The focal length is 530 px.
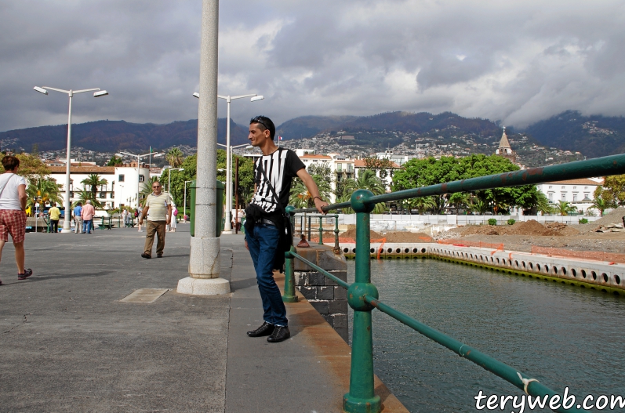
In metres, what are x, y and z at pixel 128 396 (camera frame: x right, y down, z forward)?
(-0.97, 1.01, 2.79)

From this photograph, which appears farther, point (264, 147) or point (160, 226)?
point (160, 226)

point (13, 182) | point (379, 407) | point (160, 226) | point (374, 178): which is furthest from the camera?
point (374, 178)

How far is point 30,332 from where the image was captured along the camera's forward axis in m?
4.16

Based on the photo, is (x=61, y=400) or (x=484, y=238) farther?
(x=484, y=238)

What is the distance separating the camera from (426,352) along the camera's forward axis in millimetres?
10458

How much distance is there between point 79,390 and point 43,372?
0.46 meters

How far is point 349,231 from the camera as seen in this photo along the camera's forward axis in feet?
147

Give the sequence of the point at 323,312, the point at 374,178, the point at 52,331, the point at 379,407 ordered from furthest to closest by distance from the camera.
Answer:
the point at 374,178 > the point at 323,312 > the point at 52,331 > the point at 379,407

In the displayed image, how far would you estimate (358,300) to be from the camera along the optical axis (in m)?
2.57

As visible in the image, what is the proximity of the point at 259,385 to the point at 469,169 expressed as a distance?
79.4 metres

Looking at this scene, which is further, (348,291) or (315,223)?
(315,223)

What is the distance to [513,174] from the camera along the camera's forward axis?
163 cm

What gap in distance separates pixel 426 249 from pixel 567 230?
17037 millimetres

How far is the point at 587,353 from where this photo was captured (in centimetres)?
1186

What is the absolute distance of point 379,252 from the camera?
41.6 metres

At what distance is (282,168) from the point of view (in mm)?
4232

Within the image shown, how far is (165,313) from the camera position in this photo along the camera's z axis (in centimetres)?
516

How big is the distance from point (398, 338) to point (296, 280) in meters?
3.53

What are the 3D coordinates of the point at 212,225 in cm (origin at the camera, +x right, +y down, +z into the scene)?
(-129, 24, 679)

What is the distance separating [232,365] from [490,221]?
6370cm

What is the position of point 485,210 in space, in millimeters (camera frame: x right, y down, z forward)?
(25403, 579, 77686)

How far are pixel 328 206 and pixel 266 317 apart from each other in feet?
3.53
